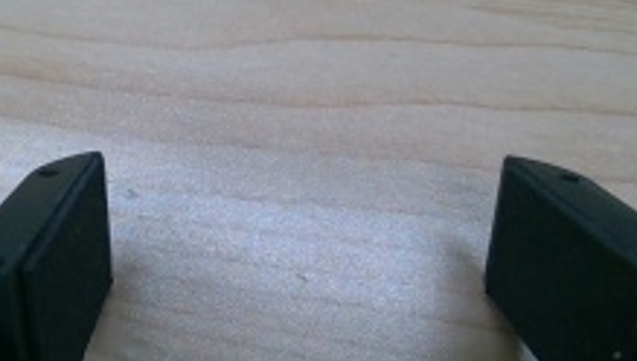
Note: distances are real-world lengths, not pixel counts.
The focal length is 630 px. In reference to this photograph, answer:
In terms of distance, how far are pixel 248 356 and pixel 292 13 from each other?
7.2 cm

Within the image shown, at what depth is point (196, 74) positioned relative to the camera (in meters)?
0.124

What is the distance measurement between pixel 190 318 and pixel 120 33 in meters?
0.062

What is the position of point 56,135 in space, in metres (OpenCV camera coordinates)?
(-0.049, -0.008, 0.114)

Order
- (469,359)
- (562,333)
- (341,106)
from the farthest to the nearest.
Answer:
(341,106) → (469,359) → (562,333)

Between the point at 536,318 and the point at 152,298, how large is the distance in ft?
0.188

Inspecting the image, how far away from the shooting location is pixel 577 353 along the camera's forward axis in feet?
0.246

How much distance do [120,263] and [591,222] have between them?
0.231ft

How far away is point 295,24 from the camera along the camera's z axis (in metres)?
0.132

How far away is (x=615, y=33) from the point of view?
0.458 feet

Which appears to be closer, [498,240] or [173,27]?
[498,240]

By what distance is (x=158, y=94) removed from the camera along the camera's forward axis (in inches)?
4.75

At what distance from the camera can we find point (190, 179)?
0.369ft

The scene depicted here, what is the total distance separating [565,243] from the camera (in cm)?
7.8

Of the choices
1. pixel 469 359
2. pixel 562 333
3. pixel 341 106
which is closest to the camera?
pixel 562 333

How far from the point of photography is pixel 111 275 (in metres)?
0.103

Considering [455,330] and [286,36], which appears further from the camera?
[286,36]

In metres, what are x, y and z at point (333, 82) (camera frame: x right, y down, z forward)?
(0.002, -0.019, 0.126)

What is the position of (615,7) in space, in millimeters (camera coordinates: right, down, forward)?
(63, -37, 143)

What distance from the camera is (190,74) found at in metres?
0.124

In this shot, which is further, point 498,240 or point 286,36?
point 286,36

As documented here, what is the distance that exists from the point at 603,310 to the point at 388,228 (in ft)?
0.150

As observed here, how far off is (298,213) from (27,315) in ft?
0.186
